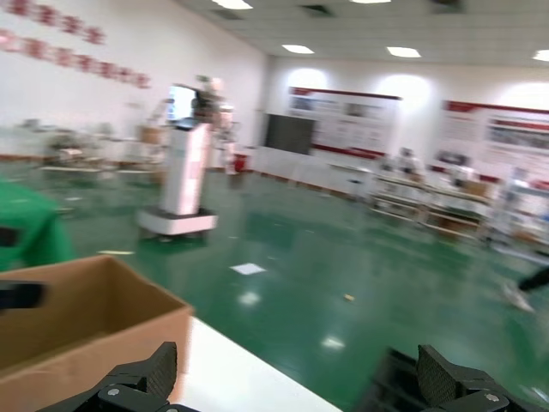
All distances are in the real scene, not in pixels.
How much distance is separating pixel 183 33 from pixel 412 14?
13.454ft

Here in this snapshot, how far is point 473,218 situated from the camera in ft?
17.349

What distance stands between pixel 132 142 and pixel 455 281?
5.384 metres

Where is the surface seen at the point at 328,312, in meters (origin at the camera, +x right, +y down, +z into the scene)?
(0.388, 0.764, 2.476)

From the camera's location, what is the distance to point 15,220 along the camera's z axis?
1.208 metres

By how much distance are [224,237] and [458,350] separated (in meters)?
2.405

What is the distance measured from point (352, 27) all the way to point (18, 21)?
5046 mm

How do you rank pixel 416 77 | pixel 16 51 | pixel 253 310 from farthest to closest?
pixel 416 77, pixel 16 51, pixel 253 310

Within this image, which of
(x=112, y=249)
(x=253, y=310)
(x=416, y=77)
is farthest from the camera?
(x=416, y=77)

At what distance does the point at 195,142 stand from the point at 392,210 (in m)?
4.108

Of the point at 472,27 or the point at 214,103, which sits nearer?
the point at 214,103

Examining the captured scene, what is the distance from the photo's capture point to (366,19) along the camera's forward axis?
535.3 cm

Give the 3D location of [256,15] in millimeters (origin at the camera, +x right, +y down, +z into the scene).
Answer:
(-356, -3538, 6140)

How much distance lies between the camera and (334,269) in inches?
131.85

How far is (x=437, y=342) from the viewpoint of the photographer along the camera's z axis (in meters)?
2.298

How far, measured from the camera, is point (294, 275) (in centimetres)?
305.3

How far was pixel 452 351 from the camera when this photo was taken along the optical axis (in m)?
2.220

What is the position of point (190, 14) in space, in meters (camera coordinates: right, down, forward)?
(-1.664, -3.743, 6.427)

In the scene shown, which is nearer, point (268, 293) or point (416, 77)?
point (268, 293)

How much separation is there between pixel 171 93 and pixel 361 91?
145.97 inches

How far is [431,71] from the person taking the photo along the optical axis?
606.2cm

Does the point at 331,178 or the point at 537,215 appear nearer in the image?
the point at 537,215

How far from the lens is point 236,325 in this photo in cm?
212.0
